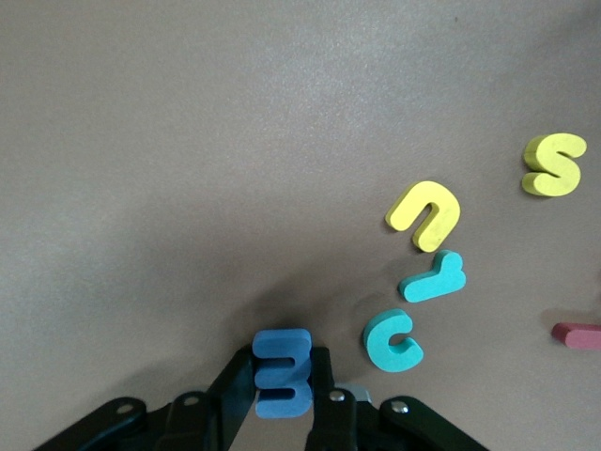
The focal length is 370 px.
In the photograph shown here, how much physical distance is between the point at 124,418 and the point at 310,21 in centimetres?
14.7

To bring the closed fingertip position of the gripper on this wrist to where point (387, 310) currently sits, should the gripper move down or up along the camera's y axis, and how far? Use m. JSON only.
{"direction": "up", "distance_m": 0.028}

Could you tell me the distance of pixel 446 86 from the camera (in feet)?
0.46

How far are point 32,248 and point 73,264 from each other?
0.055 feet

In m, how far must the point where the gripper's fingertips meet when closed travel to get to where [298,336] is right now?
0.03

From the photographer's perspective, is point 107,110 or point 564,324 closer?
point 107,110

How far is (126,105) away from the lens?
0.14 m

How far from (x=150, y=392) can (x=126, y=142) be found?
0.341ft

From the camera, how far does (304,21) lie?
0.442 ft

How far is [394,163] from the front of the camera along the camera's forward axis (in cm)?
14.5

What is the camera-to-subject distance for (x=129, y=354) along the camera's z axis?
0.15 m

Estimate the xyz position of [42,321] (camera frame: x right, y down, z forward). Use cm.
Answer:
(-10.6, 3.8, 14.7)

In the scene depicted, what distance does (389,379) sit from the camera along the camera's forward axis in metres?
0.16

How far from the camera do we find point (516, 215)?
0.15 m

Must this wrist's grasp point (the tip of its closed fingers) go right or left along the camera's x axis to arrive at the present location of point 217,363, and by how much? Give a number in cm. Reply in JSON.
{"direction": "left", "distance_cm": 2.6}

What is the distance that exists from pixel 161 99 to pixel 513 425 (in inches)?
8.12

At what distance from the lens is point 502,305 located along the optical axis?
156 millimetres

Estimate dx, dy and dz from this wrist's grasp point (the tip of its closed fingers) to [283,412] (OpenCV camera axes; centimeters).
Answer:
(0.2, 1.2, -1.8)

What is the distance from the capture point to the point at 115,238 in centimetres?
14.3

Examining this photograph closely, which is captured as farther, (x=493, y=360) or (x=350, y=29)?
(x=493, y=360)

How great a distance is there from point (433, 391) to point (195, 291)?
4.43 inches

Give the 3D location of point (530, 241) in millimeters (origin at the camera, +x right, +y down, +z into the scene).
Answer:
(96, 5, 152)

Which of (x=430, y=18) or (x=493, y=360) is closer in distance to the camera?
(x=430, y=18)

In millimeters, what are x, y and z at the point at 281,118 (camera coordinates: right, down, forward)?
(-9, -43, 140)

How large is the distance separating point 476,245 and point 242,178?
10.0 centimetres
